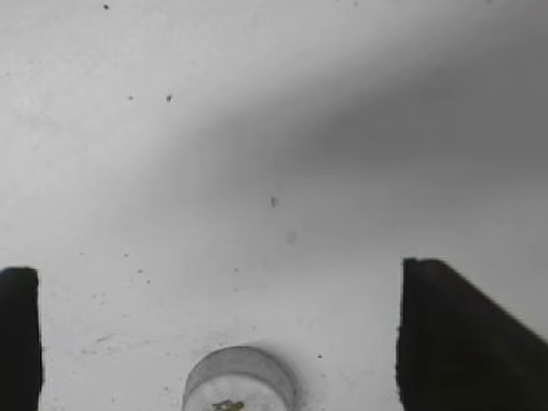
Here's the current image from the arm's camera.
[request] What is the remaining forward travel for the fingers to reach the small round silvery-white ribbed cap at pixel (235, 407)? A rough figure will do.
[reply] In the gripper's forward direction, the gap from the tips to the small round silvery-white ribbed cap at pixel (235, 407) measures 0.04m.
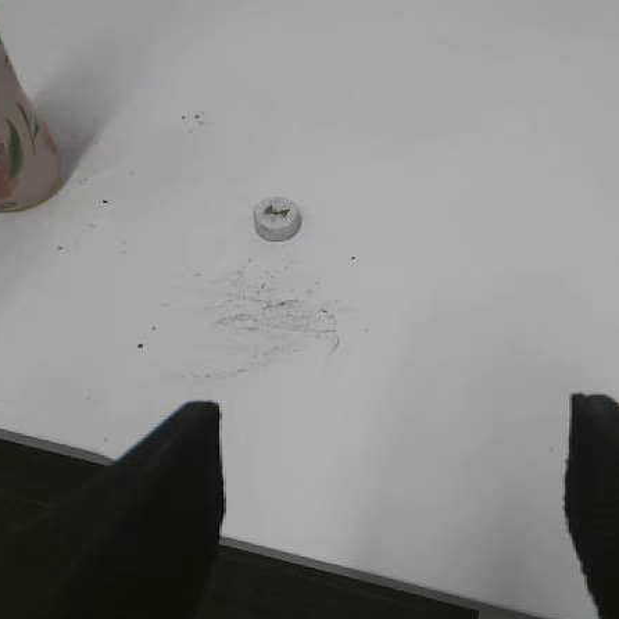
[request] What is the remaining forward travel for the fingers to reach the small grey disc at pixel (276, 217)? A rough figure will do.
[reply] In the gripper's forward direction, the gap from the tips to the small grey disc at pixel (276, 217) measures 0.33m.
